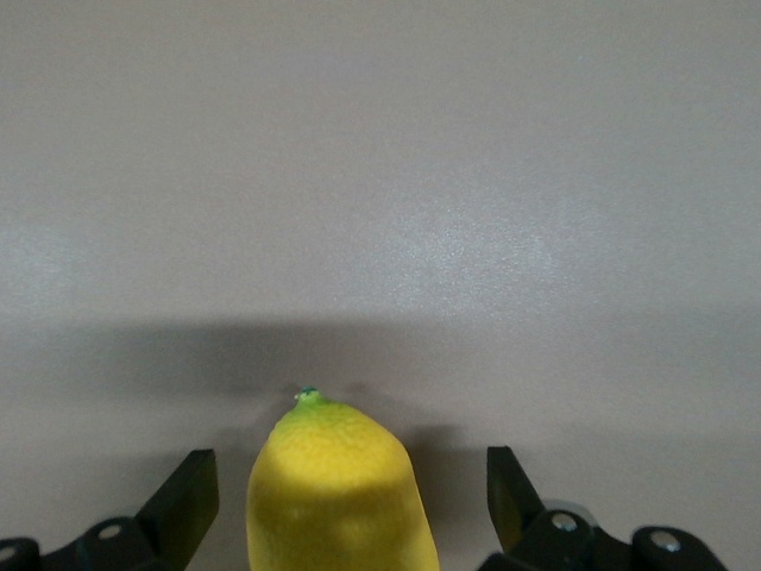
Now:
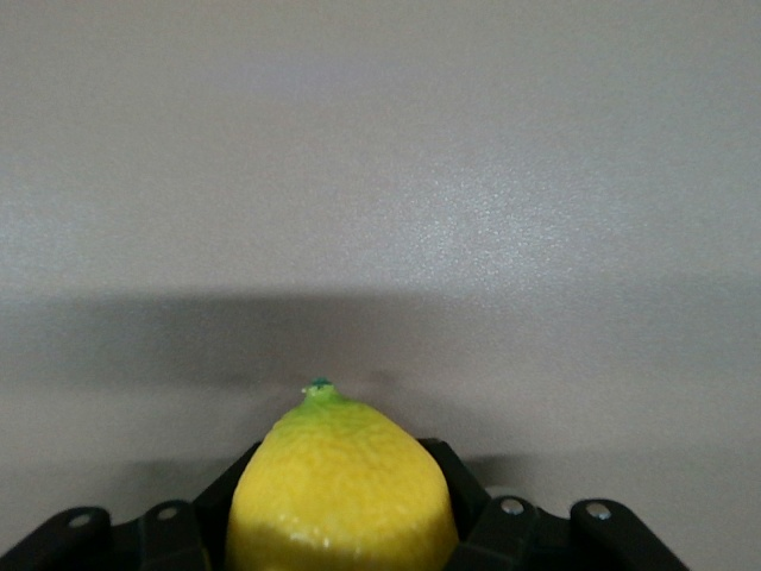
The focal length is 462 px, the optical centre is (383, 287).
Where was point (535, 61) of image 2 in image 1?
[483, 147]
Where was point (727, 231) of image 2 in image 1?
[637, 280]
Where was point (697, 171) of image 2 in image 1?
[612, 233]
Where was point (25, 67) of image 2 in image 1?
[84, 153]
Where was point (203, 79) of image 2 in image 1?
[222, 161]
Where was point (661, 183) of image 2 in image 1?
[584, 243]
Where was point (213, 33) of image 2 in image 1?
[230, 126]
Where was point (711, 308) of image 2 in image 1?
[626, 342]
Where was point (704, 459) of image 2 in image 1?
[623, 464]
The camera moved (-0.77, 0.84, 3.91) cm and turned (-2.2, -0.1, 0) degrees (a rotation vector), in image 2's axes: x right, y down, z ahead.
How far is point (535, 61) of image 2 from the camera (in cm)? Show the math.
In image 1: (483, 147)
Lens distortion: small
Corrected for the turn = (483, 147) rotated by (2.2, 0.1, 0) degrees = (485, 127)
Parallax in y = 127 - 61 = 66 px
Pixels from centre = 127 - 287 = -160 px
Depth = (focal length * move down - pixels from centre * move ahead) / parallax = (462 * 0.84 - (-160) * 3.91) / 66 = (388.08 - (-625.6)) / 66 = 1013.68 / 66 = 15.4 cm
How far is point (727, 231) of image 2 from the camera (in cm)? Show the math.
In image 1: (637, 280)
Lens distortion: small
Corrected for the turn = (637, 280) rotated by (2.2, 0.1, 0) degrees = (638, 262)
Parallax in x = 638 - 727 = -89 px
Pixels from centre = 638 - 383 = 255 px
Depth = (focal length * move right - pixels from centre * move ahead) / parallax = (462 * (-0.77) - 255 * 3.91) / (-89) = (-355.74 - 997.05) / (-89) = -1352.79 / (-89) = 15.2 cm
